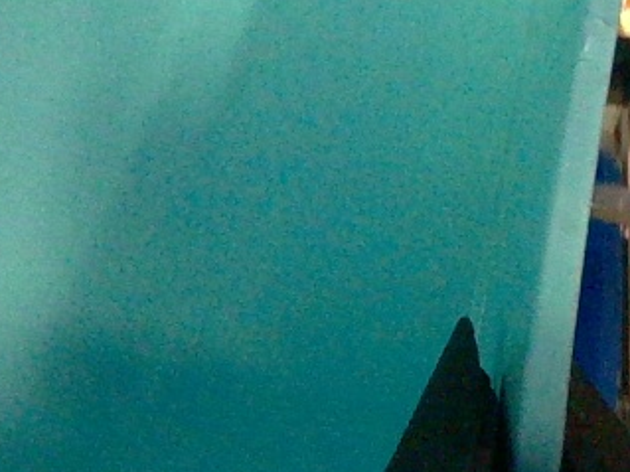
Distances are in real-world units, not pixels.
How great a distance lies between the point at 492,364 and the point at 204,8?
0.461ft

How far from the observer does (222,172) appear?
7.58 inches

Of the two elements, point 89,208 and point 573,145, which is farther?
point 89,208

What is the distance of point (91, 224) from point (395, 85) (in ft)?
0.257

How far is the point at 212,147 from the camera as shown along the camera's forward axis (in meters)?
0.195

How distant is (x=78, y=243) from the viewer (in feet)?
0.633

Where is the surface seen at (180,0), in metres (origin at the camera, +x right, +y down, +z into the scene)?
(-0.034, -0.060, 0.206)

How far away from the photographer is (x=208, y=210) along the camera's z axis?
191mm

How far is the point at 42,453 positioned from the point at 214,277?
5.0 centimetres

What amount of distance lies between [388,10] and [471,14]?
0.069ft

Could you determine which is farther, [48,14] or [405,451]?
[48,14]

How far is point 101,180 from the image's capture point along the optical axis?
196mm

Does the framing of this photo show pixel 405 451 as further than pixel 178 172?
No

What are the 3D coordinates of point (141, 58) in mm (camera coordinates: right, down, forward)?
(-43, -45, 203)

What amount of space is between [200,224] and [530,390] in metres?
0.123

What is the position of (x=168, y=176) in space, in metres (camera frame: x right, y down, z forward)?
(-0.034, -0.014, 0.194)

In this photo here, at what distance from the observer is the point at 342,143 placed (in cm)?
19.1

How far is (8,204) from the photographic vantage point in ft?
0.649

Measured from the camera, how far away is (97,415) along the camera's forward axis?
182 millimetres

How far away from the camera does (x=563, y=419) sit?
0.076m

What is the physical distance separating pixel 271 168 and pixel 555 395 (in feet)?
0.406
